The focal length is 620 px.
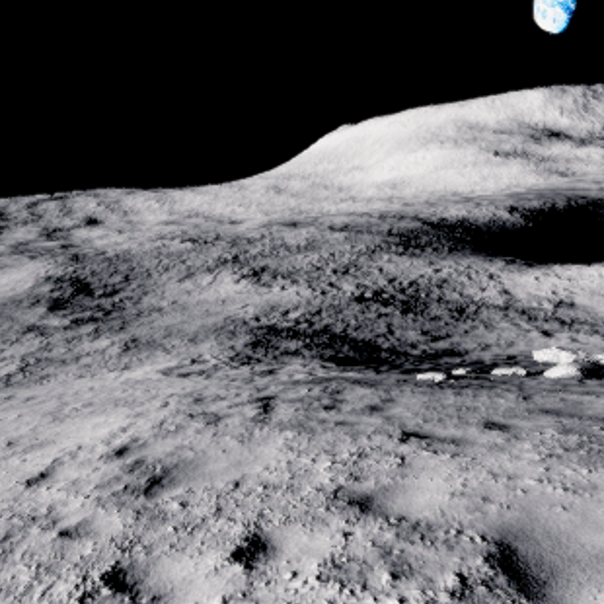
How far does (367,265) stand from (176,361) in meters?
40.2

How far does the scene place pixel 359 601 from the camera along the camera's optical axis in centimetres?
400

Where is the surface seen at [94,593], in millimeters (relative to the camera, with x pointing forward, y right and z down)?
(4564, -1562, 2176)

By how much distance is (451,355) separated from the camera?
1106 inches

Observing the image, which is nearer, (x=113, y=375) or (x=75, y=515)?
(x=75, y=515)

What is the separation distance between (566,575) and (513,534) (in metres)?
0.64

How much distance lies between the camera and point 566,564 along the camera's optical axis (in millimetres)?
4192

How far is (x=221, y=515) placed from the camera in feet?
19.0

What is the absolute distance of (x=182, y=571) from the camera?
4742 mm

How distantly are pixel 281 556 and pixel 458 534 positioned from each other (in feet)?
4.33

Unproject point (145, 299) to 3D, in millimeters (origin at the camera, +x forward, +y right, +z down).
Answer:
(56382, -14668, -196)

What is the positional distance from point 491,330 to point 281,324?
42.0ft

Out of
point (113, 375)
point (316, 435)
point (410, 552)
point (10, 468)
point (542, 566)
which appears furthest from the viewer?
point (113, 375)

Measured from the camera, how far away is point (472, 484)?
5791 mm

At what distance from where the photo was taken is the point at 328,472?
6630mm

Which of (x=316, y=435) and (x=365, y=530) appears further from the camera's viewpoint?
(x=316, y=435)

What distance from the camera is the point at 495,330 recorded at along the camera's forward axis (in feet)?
125

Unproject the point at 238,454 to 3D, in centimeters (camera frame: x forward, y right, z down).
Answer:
(768, -81, 189)

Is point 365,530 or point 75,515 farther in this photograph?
point 75,515

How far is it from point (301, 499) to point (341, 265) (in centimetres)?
6212

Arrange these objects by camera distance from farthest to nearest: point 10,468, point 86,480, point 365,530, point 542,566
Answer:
point 10,468 → point 86,480 → point 365,530 → point 542,566

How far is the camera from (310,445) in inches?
304

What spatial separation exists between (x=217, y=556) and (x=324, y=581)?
1042 mm
